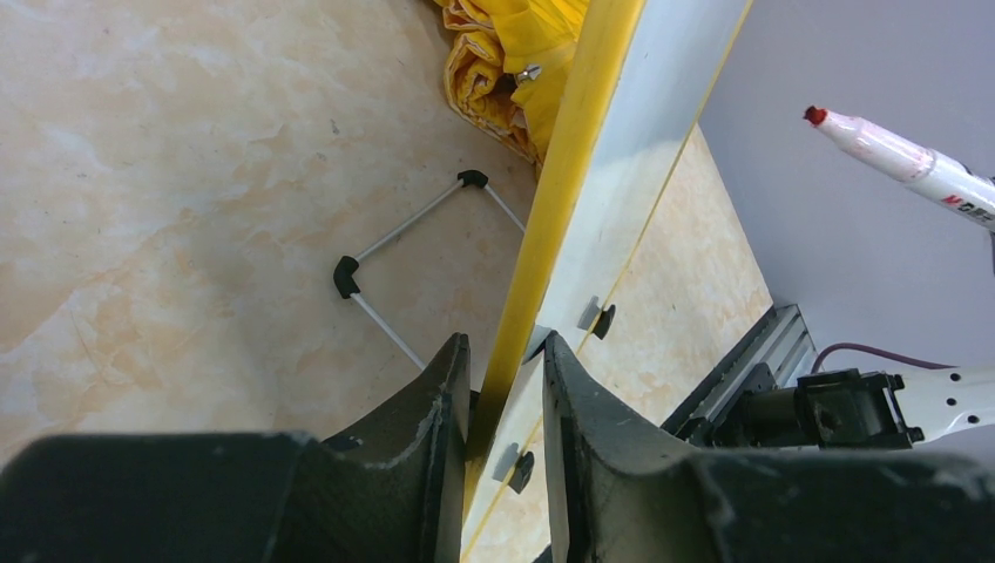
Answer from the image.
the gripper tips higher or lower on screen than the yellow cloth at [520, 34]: lower
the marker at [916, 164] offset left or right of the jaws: 0.096 metres right
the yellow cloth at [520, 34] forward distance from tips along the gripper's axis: 0.293 metres
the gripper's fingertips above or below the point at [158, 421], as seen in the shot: above
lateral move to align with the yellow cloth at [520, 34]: 0.010 metres right
